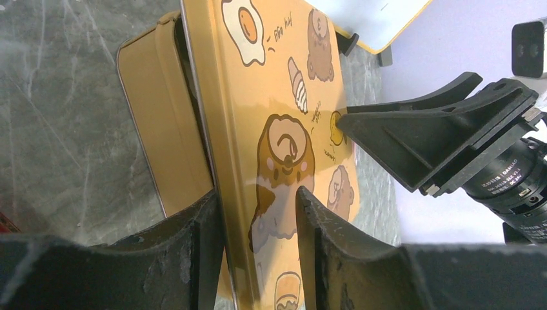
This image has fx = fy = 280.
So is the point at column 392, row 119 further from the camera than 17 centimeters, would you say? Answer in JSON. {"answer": true}
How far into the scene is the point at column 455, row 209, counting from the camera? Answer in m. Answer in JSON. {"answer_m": 0.620}
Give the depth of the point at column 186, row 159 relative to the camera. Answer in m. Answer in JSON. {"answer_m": 0.151}
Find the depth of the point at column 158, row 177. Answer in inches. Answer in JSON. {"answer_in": 6.9}
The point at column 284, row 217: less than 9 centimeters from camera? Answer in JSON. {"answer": false}
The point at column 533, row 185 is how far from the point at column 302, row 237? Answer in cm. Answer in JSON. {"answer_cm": 21.0}
